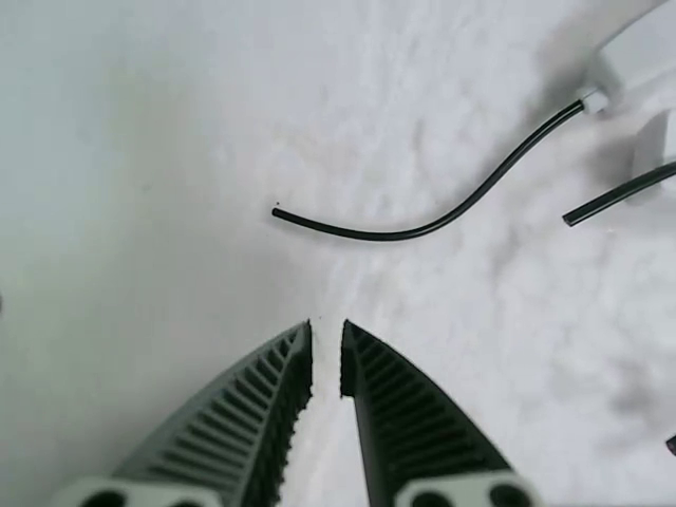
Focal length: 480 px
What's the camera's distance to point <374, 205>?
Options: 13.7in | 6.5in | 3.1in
6.5in

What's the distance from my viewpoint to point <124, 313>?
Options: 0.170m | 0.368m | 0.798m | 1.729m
0.170m

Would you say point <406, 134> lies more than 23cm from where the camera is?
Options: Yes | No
No

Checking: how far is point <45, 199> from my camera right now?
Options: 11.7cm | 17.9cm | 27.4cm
17.9cm

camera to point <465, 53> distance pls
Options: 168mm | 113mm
168mm

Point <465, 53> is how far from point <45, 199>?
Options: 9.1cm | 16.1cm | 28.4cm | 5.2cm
16.1cm

